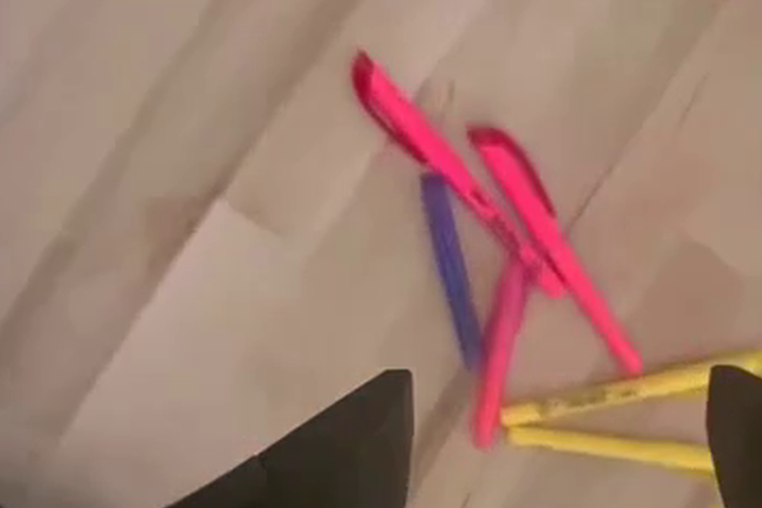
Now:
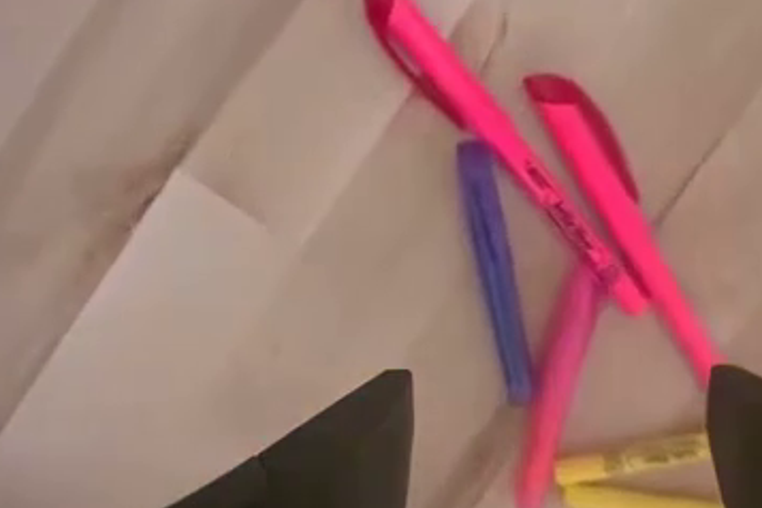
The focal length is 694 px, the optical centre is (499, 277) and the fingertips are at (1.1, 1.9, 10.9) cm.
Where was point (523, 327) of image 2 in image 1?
[474, 311]
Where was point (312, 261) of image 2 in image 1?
[316, 265]
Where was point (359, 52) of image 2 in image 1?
[349, 111]
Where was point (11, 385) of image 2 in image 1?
[92, 366]
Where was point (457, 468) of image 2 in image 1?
[430, 416]
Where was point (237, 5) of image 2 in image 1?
[261, 79]
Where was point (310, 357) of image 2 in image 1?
[316, 338]
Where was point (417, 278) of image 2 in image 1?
[394, 276]
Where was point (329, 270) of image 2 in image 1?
[329, 272]
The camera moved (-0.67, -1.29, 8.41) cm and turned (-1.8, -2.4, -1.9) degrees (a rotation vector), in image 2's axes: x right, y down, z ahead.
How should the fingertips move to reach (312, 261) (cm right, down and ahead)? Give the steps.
In image 1: (316, 265)
Lens distortion: small
With the camera's turn undone = (316, 265) rotated by (1.8, 2.4, 1.9) degrees = (347, 238)
Disparity in x = 347 - 312 = 35 px
Pixels from centre = 347 - 499 = -152 px
Depth = (focal length * move right - pixels from centre * move ahead) / disparity = (694 * (-0.67) - (-152) * 8.41) / 35 = (-464.98 - (-1278.32)) / 35 = 813.34 / 35 = 23.2 cm
Right of the camera = (x - centre x) * depth / focal length = (312 - 499) * 23.2 / 694 = -6.3 cm
Down from the camera = (y - centre y) * depth / focal length = (261 - 277) * 23.2 / 694 = -0.5 cm
From the fingertips = (right, down, depth) - fingertips = (-6.3, -0.5, 23.2) - (1.1, 1.9, 10.9) = (-7.4, -2.4, 12.3) cm
If I closed now, would that point be between the fingertips? no
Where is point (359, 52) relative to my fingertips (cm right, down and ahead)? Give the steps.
In image 1: (349, 111)
Lens distortion: small
With the camera's turn undone = (349, 111) rotated by (1.8, 2.4, 1.9) degrees = (384, 85)
Disparity in y = 85 - 52 = 33 px
Pixels from centre = 85 - 277 = -192 px
Depth = (focal length * move down - pixels from centre * move ahead) / disparity = (694 * (-1.29) - (-192) * 8.41) / 33 = (-895.26 - (-1614.72)) / 33 = 719.46 / 33 = 21.8 cm
Right of the camera = (x - centre x) * depth / focal length = (359 - 499) * 21.8 / 694 = -4.4 cm
Down from the camera = (y - centre y) * depth / focal length = (52 - 277) * 21.8 / 694 = -7.1 cm
From the fingertips = (right, down, depth) - fingertips = (-4.4, -7.1, 21.8) - (1.1, 1.9, 10.9) = (-5.5, -9.0, 10.9) cm
If I closed now, would that point be between the fingertips? no
